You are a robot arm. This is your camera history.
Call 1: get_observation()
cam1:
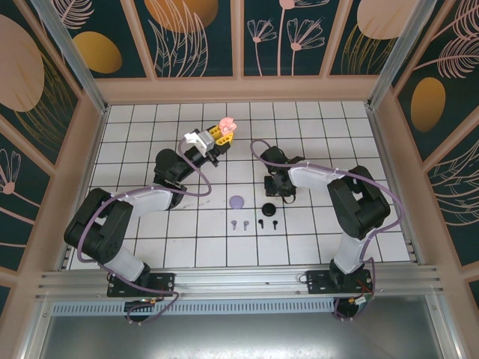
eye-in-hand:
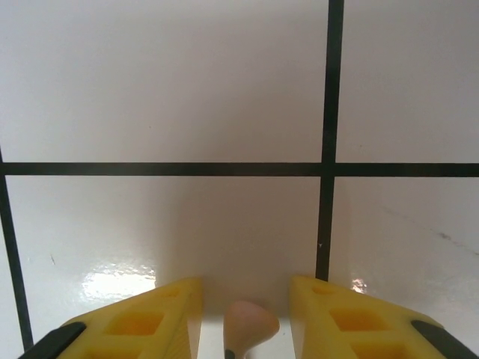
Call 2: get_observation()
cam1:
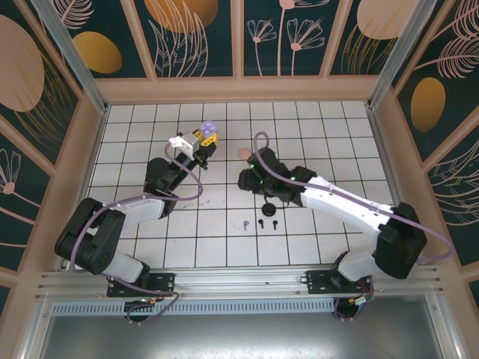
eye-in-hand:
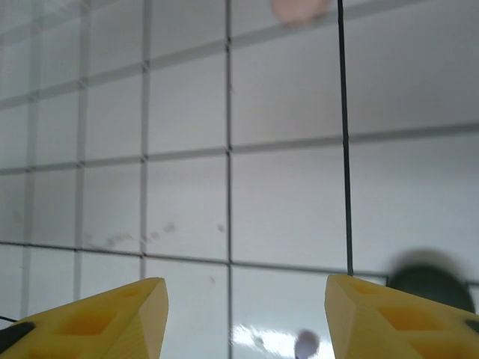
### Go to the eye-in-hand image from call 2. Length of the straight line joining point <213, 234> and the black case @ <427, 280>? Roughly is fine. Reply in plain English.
Roughly 0.17 m in a straight line.

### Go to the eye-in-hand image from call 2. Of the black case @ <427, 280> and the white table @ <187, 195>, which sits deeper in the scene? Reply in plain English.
I think the white table.

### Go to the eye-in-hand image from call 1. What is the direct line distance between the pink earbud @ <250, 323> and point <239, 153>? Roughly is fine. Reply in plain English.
Approximately 0.05 m.

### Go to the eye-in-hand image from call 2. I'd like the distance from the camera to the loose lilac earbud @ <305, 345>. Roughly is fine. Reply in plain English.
0.23 m or so.

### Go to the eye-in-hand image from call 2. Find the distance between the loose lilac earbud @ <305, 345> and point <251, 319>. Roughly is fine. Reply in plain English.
The distance is about 0.05 m.

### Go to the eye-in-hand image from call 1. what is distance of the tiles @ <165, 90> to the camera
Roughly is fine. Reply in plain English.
0.08 m.

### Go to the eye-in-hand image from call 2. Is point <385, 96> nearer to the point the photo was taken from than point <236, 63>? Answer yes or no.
Yes

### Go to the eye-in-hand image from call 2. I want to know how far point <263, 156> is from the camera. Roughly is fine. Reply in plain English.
0.25 m from the camera.

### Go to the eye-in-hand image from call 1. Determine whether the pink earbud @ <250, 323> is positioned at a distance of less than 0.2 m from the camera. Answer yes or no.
Yes

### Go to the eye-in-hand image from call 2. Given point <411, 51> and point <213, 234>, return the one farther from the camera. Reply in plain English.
Point <213, 234> is further.

